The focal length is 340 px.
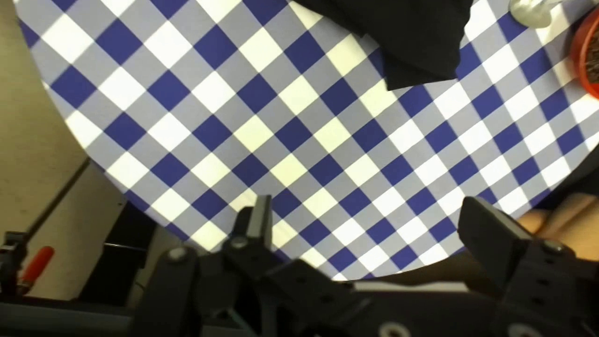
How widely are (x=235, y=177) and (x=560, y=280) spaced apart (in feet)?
1.638

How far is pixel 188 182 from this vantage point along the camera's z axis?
549mm

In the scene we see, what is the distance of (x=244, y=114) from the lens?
0.522 metres

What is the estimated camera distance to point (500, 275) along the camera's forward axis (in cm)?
13.2

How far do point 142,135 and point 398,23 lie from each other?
0.406 m

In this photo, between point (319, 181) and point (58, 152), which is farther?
point (58, 152)

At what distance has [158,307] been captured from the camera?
0.285ft

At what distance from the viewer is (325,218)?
0.622 metres

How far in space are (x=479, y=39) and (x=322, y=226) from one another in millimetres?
404

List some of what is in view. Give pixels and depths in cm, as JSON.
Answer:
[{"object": "cloth", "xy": [420, 41], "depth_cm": 50.4}]

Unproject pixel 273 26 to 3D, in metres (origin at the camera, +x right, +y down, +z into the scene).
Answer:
(-0.036, -0.199, 0.481)

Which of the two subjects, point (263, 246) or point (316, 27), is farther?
point (316, 27)

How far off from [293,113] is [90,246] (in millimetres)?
1284

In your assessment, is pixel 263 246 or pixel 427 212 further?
pixel 427 212

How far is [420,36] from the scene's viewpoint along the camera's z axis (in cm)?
50.2

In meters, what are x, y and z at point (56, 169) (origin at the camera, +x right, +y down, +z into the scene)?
(-0.889, 0.001, 1.255)

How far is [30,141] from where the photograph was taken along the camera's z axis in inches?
47.08

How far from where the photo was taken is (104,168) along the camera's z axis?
516mm
